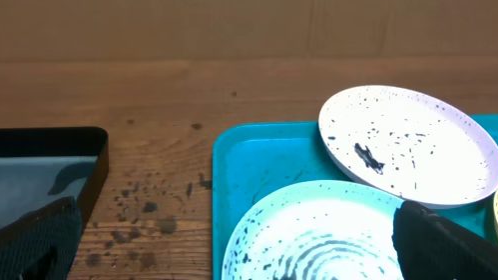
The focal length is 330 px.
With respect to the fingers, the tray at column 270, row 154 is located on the right.
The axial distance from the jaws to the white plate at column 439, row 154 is 8.7 inches.
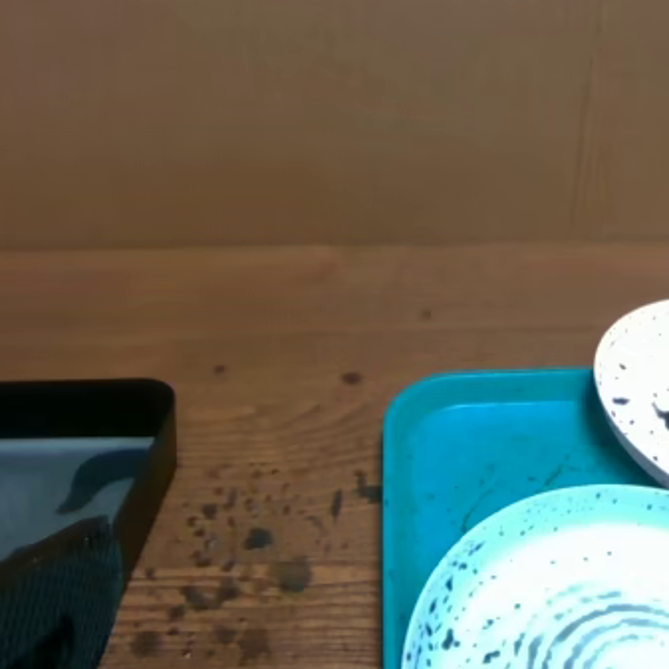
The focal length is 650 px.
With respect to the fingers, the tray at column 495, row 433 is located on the right.
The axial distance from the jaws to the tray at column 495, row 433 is 9.2 inches.
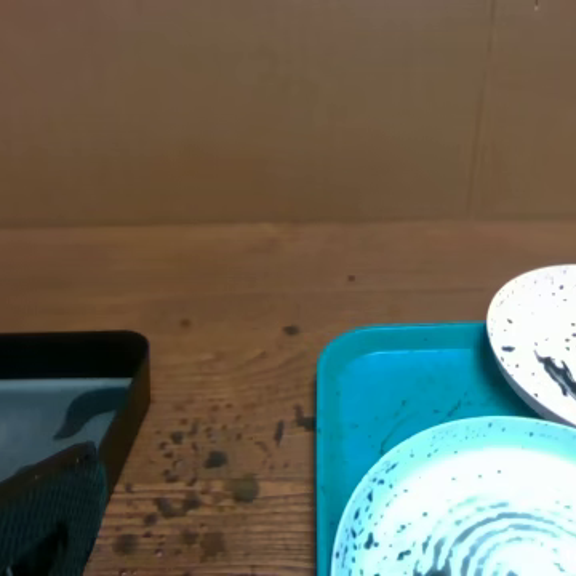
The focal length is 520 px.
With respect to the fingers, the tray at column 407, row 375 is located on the right.
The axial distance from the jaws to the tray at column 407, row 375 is 9.2 inches.
